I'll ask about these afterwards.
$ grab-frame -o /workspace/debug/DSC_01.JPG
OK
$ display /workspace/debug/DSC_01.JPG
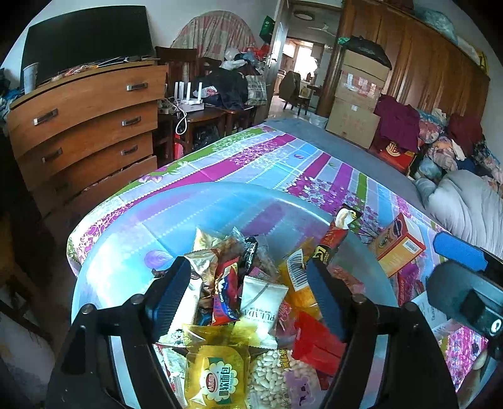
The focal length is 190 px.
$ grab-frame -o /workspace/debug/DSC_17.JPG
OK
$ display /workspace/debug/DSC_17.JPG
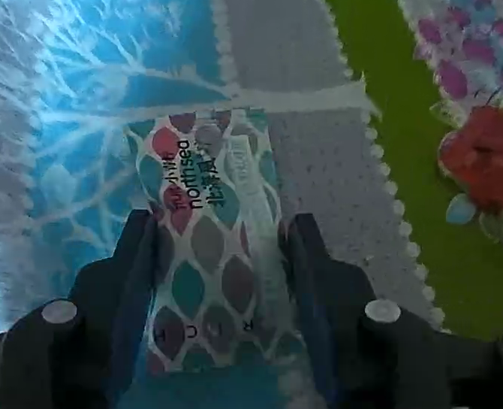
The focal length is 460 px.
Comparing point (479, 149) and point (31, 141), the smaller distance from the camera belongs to point (31, 141).
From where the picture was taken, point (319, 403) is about 0.14 m away.
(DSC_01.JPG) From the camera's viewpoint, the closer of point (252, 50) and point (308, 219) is point (308, 219).
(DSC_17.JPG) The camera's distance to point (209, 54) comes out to 0.19 m.
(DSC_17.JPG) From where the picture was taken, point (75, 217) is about 0.15 m away.
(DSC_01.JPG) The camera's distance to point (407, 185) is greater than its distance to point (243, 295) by 0.71 m.
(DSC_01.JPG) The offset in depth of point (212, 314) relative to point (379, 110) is -1.07 m.
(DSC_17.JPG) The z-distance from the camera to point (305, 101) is 0.19 m.
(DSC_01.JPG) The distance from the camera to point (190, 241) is 0.33 m.
